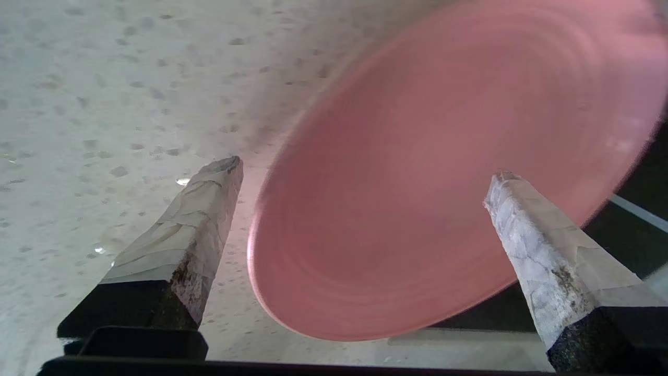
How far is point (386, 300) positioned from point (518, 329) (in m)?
0.36

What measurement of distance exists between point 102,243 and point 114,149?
0.04 m

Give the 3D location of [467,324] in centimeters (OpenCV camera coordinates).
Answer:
(15.0, 14.9, 38.4)

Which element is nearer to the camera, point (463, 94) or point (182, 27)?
point (182, 27)

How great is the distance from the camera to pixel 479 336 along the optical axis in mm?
414

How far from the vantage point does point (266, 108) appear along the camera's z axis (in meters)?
0.13

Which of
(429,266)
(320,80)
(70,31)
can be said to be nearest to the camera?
(70,31)

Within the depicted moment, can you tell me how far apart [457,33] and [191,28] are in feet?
0.30

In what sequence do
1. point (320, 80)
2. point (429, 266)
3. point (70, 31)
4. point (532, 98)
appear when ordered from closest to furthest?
1. point (70, 31)
2. point (320, 80)
3. point (532, 98)
4. point (429, 266)

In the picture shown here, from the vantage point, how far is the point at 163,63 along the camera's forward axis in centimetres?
10.5

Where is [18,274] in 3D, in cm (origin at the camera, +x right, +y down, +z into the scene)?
(-12.4, 3.2, 13.1)

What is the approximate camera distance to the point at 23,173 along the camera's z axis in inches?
4.27

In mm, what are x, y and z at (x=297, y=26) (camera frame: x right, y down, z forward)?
(-13, -57, 114)

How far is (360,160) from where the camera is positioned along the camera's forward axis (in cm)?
15.2

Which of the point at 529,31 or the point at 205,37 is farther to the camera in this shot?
the point at 529,31

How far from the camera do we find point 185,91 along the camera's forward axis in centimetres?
11.4

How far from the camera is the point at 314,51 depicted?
0.12 metres

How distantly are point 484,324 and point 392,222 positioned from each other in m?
0.29

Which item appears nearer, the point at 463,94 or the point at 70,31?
the point at 70,31

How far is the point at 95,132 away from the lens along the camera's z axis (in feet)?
0.36

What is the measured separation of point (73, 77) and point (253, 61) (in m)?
0.05

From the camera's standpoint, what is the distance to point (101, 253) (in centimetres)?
14.0

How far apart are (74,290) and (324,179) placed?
0.391 feet
